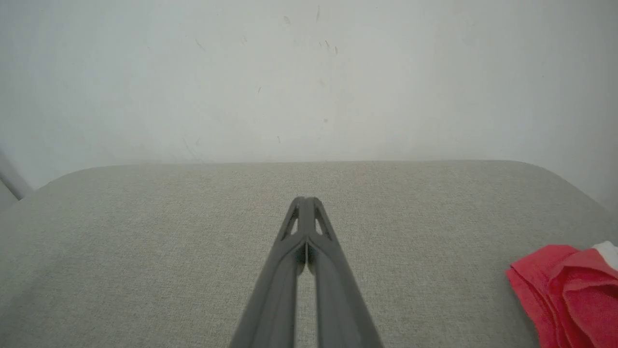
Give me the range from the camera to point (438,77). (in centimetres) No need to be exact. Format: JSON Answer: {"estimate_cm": 51}
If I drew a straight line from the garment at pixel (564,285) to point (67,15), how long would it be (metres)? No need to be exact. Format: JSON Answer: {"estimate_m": 0.93}
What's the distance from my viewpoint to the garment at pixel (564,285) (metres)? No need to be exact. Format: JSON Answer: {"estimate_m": 0.18}
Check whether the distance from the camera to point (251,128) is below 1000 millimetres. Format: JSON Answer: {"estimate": true}
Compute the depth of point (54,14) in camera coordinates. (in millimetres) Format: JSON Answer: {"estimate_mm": 503}
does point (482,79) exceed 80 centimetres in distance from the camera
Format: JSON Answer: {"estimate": false}
